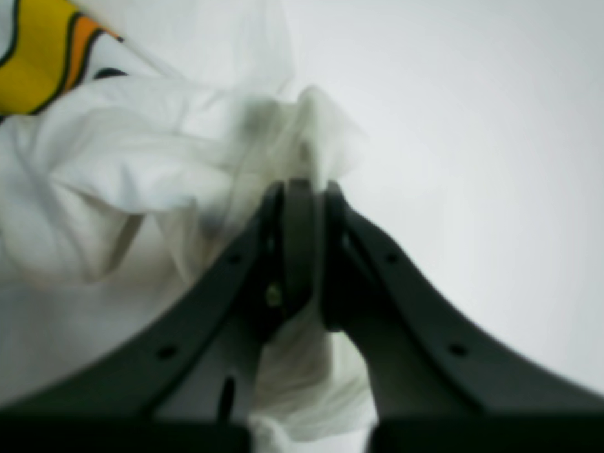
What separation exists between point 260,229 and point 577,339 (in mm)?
304

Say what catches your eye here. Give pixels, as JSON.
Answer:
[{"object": "t-shirt", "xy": [124, 154]}]

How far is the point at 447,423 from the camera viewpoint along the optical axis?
38 mm

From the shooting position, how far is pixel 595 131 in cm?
32.9

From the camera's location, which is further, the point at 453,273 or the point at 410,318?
the point at 453,273

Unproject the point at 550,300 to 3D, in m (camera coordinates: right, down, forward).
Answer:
(0.198, 0.059, 0.274)

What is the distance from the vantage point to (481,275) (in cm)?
26.5

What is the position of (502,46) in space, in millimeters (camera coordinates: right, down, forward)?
(189, -170, 326)

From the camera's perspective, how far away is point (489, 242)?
0.274 meters

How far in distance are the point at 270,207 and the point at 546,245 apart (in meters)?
0.279

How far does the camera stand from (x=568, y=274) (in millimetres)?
284

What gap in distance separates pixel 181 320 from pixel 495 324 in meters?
0.260

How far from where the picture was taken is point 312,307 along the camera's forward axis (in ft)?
0.335

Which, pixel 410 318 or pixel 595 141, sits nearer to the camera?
pixel 410 318

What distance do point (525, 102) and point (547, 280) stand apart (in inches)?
6.36

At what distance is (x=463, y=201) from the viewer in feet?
0.907

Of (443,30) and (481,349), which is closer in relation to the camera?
(481,349)

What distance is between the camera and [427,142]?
28.2 centimetres
